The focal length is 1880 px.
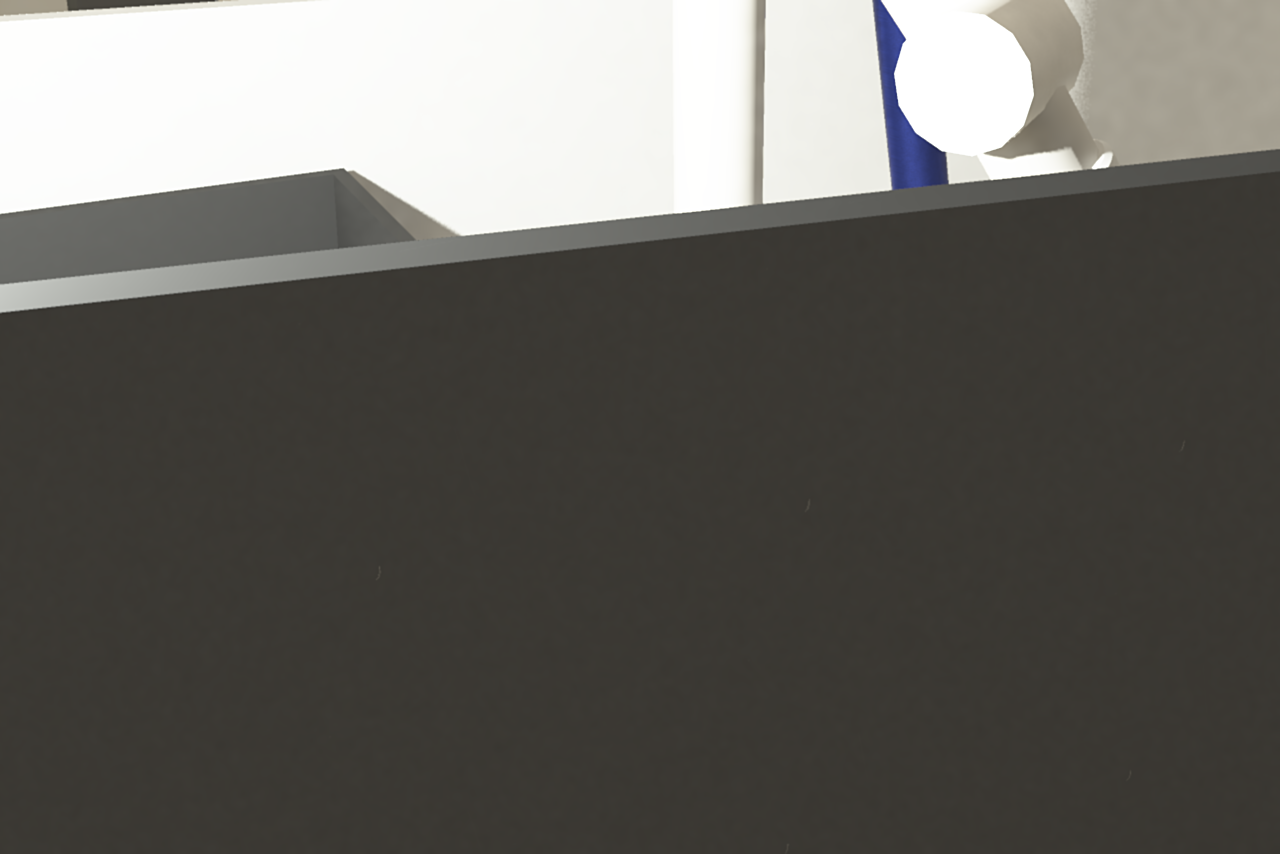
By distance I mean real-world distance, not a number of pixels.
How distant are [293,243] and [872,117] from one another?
1.817ft

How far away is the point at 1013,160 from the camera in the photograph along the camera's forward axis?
96.7 cm

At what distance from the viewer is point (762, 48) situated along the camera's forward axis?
44.68 inches

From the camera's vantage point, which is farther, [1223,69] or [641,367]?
[1223,69]

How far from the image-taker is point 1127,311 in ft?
2.04

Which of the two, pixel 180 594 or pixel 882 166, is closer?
pixel 180 594

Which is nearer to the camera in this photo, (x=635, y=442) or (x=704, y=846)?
(x=635, y=442)

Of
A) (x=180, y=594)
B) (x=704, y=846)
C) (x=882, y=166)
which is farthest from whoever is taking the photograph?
(x=882, y=166)

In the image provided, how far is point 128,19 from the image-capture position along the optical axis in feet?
4.90

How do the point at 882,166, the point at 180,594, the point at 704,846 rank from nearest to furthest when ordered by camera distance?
the point at 180,594
the point at 704,846
the point at 882,166

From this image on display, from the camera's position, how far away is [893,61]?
1.25 m

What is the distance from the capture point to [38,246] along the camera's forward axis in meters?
1.48

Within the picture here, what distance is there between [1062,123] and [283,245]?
79.5 centimetres

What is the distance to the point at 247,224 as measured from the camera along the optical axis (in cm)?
154.6

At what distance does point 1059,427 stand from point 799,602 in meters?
0.11

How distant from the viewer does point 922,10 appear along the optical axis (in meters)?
0.96

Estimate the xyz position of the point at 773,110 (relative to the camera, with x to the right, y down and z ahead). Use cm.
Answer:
(12.2, -28.9, 171.2)

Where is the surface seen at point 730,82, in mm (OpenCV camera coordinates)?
(54, -207, 1127)

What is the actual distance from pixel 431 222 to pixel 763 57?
0.57 m

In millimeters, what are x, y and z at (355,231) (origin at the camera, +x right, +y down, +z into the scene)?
(-232, -160, 1531)

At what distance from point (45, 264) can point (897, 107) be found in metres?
0.69

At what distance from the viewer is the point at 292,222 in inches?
61.50

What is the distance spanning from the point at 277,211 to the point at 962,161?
2.175ft
